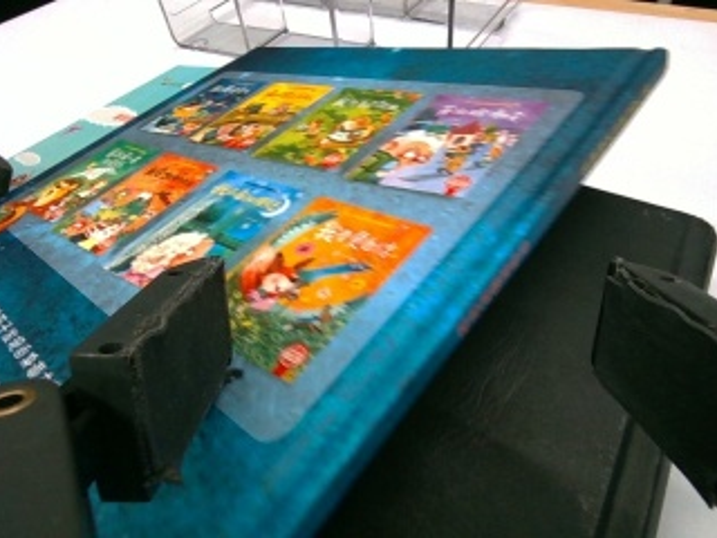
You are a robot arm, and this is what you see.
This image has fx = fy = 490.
Query: please estimate depth for the black notebook seen at 559,427
(Unit: mm)
Result: 123mm
Query: please estimate depth for point 384,478
(Unit: mm)
Result: 120mm
Query: please estimate depth for point 238,317
(Unit: mm)
Result: 101mm
Query: please estimate depth for point 491,440
(Unit: mm)
Result: 123mm
Query: please estimate depth for point 377,308
(Unit: mm)
Result: 92mm
